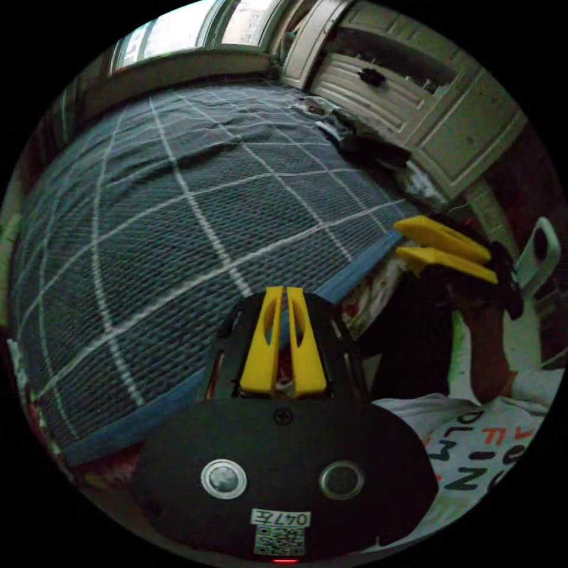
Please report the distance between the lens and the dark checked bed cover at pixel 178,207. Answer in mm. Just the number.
222
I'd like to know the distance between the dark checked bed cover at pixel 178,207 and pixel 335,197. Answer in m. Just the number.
0.334
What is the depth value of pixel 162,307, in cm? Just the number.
16.8
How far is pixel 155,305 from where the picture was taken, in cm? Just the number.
16.5
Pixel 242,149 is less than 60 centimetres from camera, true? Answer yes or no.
Yes.
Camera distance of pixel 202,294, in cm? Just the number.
18.9
